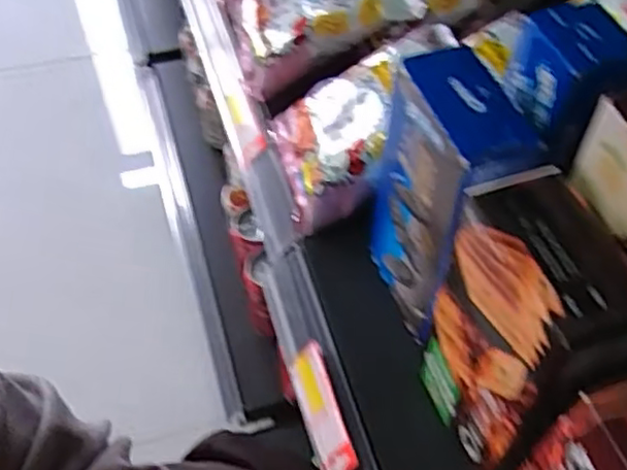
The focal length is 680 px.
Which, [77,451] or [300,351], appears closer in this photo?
[77,451]

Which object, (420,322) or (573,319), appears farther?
(420,322)

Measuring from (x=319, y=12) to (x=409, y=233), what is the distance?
268 mm

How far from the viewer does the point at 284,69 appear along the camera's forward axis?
63.3 cm

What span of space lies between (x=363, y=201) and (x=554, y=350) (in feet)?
0.872

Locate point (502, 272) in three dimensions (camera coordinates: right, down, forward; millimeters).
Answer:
(88, 17, 315)

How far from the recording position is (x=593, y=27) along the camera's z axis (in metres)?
0.378

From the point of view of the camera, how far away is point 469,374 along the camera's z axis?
1.249 feet

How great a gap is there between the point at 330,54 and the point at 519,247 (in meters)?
0.372

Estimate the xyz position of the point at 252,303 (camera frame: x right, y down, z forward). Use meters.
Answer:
(-0.072, 0.081, 0.813)

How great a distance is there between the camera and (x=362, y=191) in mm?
531

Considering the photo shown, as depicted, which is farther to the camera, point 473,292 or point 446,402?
point 446,402

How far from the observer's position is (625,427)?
257mm

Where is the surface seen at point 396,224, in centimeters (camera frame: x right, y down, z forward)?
(5.8, -0.8, 47.2)

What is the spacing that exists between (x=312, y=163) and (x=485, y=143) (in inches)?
8.88

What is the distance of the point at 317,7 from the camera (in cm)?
61.9

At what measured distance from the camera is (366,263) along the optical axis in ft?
1.787

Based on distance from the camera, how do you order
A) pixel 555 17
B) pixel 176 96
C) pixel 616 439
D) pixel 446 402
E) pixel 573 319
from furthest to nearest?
pixel 176 96 → pixel 446 402 → pixel 555 17 → pixel 573 319 → pixel 616 439

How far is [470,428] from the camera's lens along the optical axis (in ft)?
1.337

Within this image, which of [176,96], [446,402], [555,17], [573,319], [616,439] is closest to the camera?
[616,439]

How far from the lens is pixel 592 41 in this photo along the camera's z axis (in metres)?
0.372

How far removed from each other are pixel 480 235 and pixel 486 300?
0.033 meters

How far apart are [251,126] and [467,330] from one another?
1.151 ft
